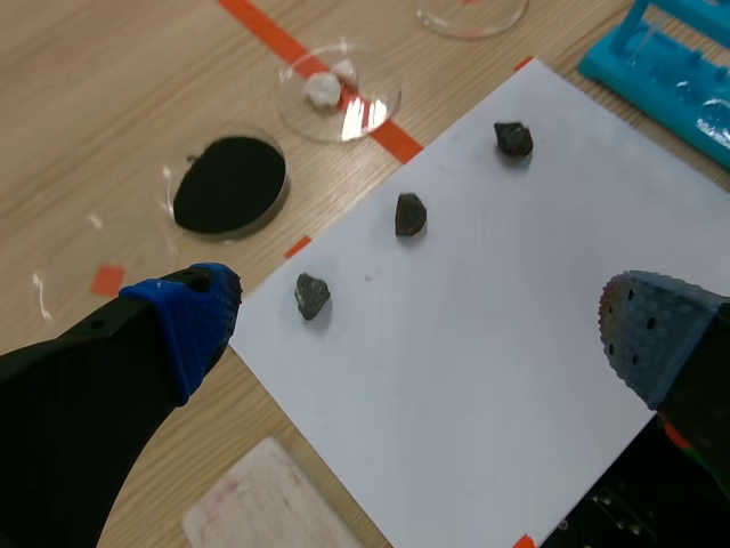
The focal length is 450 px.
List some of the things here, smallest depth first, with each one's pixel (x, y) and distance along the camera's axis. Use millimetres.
1. pale wooden block: [265, 499], 227 mm
2. dark green rock: [311, 293], 257 mm
3. white paper sheet: [438, 346], 260 mm
4. dark green rock: [411, 214], 276 mm
5. orange tape: [107, 282], 284 mm
6. dark green rock: [514, 139], 289 mm
7. petri dish: [94, 256], 291 mm
8. blue plastic rack: [673, 83], 297 mm
9. black powder: [225, 188], 300 mm
10. petri dish: [224, 182], 302 mm
11. orange tape: [389, 135], 312 mm
12. white stone: [322, 90], 312 mm
13. petri dish: [361, 112], 320 mm
14. white stone: [346, 71], 320 mm

